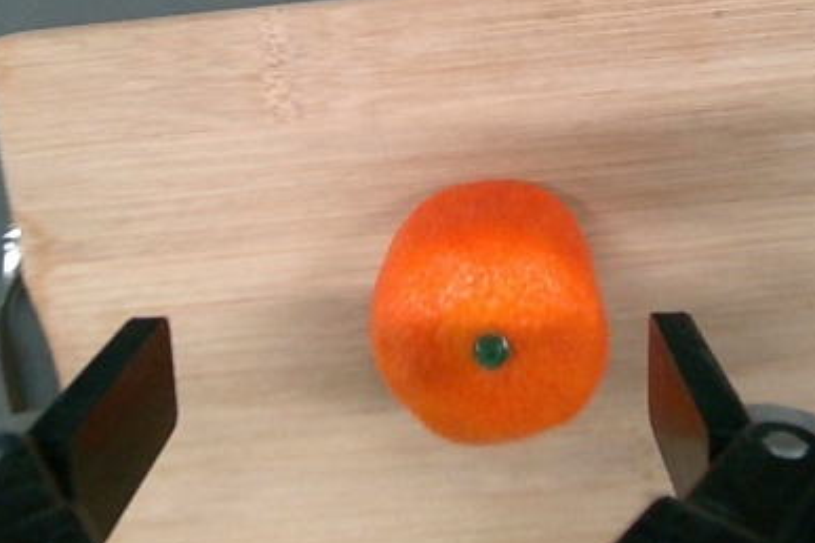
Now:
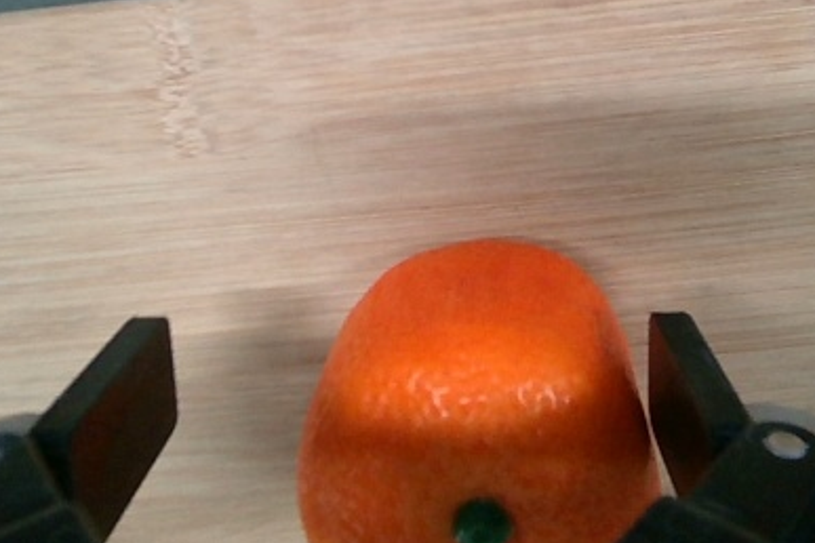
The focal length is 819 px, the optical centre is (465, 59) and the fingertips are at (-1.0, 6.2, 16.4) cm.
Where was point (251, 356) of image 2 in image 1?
[324, 265]
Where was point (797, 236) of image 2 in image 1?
[711, 180]
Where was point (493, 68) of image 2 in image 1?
[498, 60]
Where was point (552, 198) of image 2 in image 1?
[539, 152]
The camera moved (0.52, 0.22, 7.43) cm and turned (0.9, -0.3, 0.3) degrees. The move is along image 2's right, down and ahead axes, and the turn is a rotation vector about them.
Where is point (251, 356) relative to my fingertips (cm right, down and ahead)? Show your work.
Same point in image 1: (324, 265)
Lens distortion: small
Without the rotation = (324, 265) rotated by (-0.9, 0.3, -0.3) degrees = (329, 279)
Shift in x = 329 − 251 = 78 px
Pixels from centre = 329 − 465 = -136 px
Depth = (focal length × move right − pixels from centre × move ahead) / shift = (819 × 0.52 − (-136) × 7.43) / 78 = (425.88 − (-1010.48)) / 78 = 1436.36 / 78 = 18.4 cm
Right of the camera = (x − centre x) × depth / focal length = (251 − 465) × 18.4 / 819 = -4.8 cm
Down from the camera = (y − centre y) × depth / focal length = (356 − 59) × 18.4 / 819 = 6.7 cm
From the fingertips = (right, down, depth) − fingertips = (-4.8, 6.7, 18.4) − (-1.0, 6.2, 16.4) = (-3.8, 0.5, 2.0) cm
Is that point where the fingertips would close? no
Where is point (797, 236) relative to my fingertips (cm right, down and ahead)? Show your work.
Same point in image 1: (711, 180)
Lens distortion: small
Without the rotation = (711, 180) rotated by (-0.9, 0.3, -0.3) degrees = (717, 192)
Shift in x = 717 − 797 = -80 px
Pixels from centre = 717 − 465 = 252 px
Depth = (focal length × move right − pixels from centre × move ahead) / shift = (819 × 0.52 − 252 × 7.43) / (-80) = (425.88 − 1872.36) / (-80) = -1446.48 / (-80) = 18.1 cm
Right of the camera = (x − centre x) × depth / focal length = (797 − 465) × 18.1 / 819 = 7.3 cm
Down from the camera = (y − centre y) × depth / focal length = (236 − 59) × 18.1 / 819 = 3.9 cm
From the fingertips = (right, down, depth) − fingertips = (7.3, 3.9, 18.1) − (-1.0, 6.2, 16.4) = (8.3, -2.3, 1.7) cm
Is that point where the fingertips would close? no
